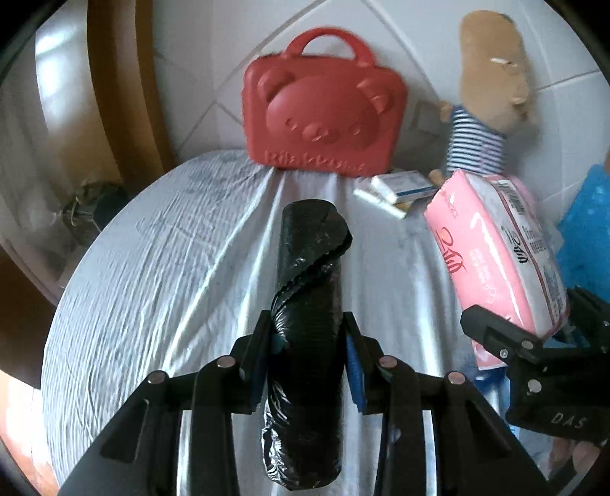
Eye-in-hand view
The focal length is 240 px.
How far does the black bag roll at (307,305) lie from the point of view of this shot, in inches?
~4.0 inches

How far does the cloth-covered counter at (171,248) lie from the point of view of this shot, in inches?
~12.5 inches

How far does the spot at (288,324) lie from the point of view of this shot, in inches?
~3.8 inches

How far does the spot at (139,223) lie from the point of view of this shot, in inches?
~13.8 inches

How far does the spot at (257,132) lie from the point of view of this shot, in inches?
~14.7 inches

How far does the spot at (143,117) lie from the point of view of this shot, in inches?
~14.4 inches

